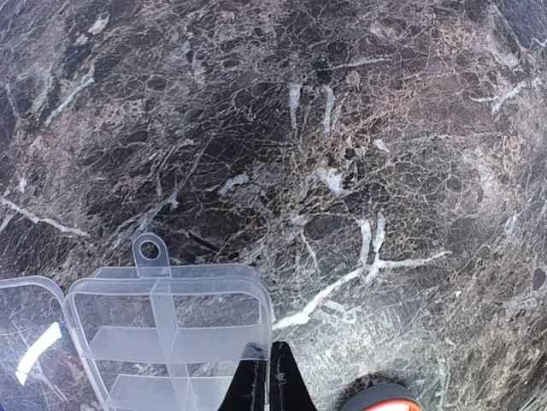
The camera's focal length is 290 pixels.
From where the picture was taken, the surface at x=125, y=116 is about 137 mm away.
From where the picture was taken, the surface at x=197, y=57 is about 135 mm away.
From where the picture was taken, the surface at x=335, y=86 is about 135 mm away.
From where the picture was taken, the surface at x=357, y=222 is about 137 mm away.
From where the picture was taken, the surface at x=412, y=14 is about 131 mm away.
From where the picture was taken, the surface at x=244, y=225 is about 138 mm away.
